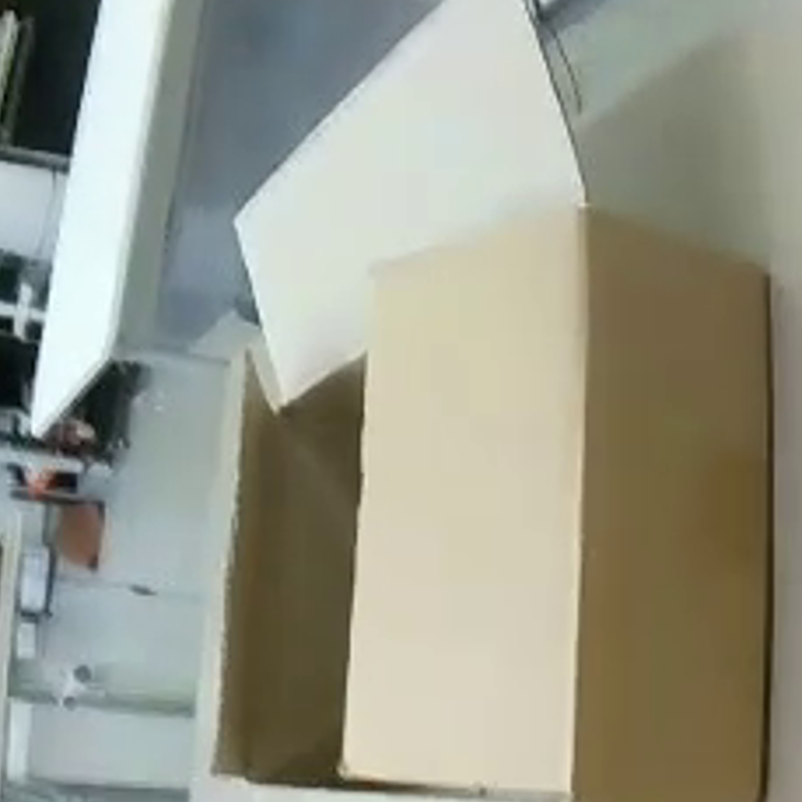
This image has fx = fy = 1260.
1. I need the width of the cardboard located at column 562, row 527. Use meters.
0.178 meters
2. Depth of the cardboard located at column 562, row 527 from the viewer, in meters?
0.487 meters
